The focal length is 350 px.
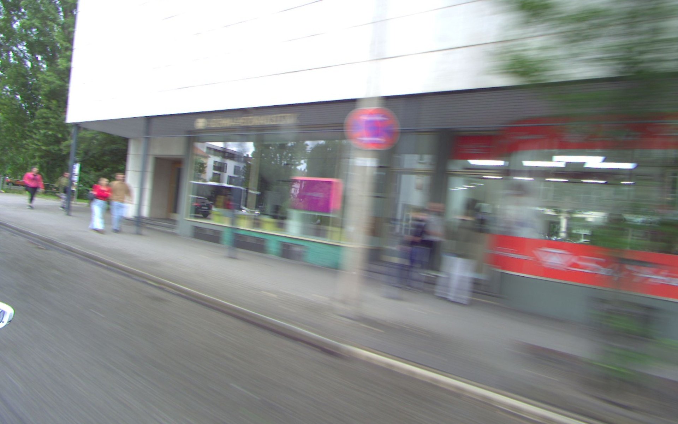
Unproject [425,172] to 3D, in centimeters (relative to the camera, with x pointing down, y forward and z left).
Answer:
(-120, 886, -217)

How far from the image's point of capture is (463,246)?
21.8ft

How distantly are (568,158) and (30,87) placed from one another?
31.9m

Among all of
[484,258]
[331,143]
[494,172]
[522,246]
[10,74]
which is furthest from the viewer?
[10,74]

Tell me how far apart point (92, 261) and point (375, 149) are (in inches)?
250

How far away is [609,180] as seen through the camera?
8.31 metres

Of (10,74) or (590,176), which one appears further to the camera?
(10,74)

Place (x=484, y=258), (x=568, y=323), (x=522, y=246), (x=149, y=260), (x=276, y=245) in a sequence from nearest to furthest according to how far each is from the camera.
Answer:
(x=568, y=323)
(x=522, y=246)
(x=149, y=260)
(x=484, y=258)
(x=276, y=245)

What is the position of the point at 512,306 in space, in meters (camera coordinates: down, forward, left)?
(1.62, 6.88, -3.39)

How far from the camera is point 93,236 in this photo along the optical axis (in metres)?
9.68

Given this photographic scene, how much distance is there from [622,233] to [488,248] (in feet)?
15.1

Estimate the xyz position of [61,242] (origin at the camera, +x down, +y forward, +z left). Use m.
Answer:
(0.47, 8.27, 6.62)

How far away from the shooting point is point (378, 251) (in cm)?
921

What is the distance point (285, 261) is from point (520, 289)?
221 inches

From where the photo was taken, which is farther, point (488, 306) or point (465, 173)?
point (465, 173)

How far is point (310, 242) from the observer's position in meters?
9.44

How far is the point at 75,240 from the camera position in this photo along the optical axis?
871cm

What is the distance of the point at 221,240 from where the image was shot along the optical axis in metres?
11.4

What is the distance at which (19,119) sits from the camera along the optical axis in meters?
23.8

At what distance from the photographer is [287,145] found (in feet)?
40.6

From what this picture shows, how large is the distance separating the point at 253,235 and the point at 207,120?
3581 mm

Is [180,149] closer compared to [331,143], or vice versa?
[331,143]

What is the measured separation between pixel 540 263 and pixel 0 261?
9819 millimetres
